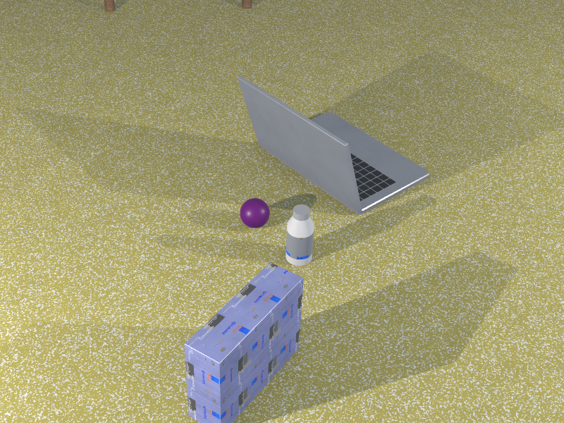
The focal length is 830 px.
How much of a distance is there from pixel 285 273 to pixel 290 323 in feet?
0.27

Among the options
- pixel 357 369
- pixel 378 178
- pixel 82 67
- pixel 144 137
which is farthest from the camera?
pixel 82 67

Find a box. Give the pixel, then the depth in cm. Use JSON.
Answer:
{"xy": [243, 346], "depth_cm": 115.3}

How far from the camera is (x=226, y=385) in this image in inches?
45.41

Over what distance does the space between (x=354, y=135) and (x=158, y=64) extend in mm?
566

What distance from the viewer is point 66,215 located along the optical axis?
1.59 m

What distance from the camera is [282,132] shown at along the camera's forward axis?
164.8cm

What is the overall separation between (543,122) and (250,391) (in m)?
1.05

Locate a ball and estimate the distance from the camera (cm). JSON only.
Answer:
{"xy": [254, 213], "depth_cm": 153.9}

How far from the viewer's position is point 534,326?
55.01 inches

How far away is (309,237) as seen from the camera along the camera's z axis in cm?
146.5

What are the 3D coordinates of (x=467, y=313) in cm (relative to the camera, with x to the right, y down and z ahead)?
(31.5, 17.4, 141.6)

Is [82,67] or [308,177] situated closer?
[308,177]

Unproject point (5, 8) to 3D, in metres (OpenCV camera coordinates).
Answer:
(-0.763, -0.561, 2.292)

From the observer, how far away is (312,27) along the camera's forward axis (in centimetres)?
225.6

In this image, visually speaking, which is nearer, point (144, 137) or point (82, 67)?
point (144, 137)

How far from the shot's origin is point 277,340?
124.9 centimetres

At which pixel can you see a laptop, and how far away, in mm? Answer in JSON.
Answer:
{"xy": [330, 152], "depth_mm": 1534}

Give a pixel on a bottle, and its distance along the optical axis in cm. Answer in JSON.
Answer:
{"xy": [299, 236], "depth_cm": 145.5}

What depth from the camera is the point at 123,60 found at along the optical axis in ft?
6.82

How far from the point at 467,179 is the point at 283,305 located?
666mm
